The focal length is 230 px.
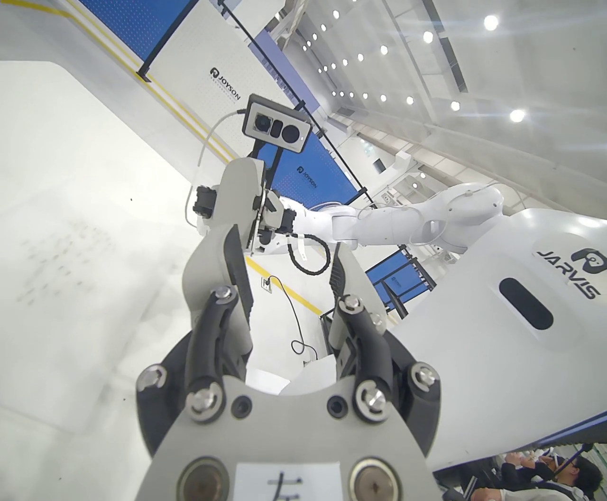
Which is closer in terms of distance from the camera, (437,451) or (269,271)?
(437,451)

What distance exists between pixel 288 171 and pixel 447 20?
4182 mm

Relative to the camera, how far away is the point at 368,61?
19.083 ft

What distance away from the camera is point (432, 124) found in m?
5.846

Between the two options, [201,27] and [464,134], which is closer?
[201,27]

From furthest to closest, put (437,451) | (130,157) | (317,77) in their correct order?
(317,77)
(130,157)
(437,451)

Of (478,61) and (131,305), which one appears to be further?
(478,61)

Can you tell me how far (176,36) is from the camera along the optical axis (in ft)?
7.236

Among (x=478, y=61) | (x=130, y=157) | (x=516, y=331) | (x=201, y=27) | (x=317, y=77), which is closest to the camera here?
(x=516, y=331)

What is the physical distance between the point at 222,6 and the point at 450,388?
10.983 ft

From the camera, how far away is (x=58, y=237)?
27.2 cm

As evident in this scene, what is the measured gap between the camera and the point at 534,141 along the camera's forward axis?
13.209ft

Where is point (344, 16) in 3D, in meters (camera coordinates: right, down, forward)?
(1.211, -5.790, 5.245)

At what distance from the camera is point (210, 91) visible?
256.0 centimetres

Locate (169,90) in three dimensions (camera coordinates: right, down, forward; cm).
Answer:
(-145.6, -184.4, 250.5)

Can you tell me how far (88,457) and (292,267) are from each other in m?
2.548

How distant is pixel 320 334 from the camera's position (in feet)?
7.506

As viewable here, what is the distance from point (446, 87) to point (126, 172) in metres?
6.664

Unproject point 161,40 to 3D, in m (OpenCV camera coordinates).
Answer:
(-1.410, -2.212, 2.206)

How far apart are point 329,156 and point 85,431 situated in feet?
11.149

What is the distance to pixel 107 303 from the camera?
0.919 feet

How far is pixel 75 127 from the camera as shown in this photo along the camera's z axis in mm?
390

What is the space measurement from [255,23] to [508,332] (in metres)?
7.100
